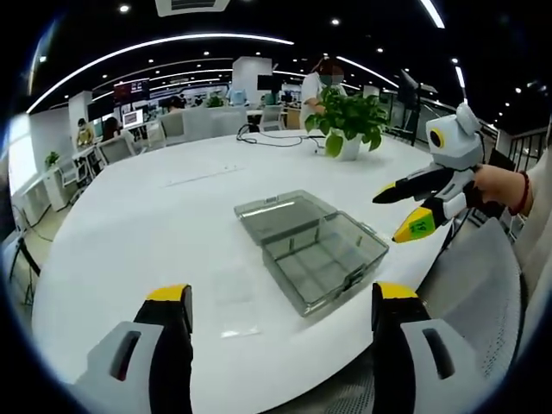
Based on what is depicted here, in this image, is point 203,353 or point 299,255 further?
point 299,255

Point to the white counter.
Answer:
(122, 234)

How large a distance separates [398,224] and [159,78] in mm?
7257

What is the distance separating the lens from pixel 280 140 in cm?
96.9

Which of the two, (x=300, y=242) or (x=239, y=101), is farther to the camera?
(x=239, y=101)

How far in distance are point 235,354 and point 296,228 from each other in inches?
7.85

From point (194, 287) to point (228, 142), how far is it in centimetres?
83.6

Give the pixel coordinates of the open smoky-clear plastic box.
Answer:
(332,260)

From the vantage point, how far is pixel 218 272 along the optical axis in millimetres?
248

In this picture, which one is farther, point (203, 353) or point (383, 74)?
point (383, 74)

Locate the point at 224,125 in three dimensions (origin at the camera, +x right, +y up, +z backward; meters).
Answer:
(-0.369, 0.534, -1.084)

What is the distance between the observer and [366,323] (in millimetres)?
182

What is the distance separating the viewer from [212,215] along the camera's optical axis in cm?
36.8

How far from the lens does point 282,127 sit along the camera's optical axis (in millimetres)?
3535

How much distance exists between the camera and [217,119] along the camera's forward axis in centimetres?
105.0

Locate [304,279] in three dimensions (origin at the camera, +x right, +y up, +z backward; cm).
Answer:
(3.4, -10.6, -24.6)

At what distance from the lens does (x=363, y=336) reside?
0.543ft

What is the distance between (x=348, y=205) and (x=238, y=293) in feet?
1.06

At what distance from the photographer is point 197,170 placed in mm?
579
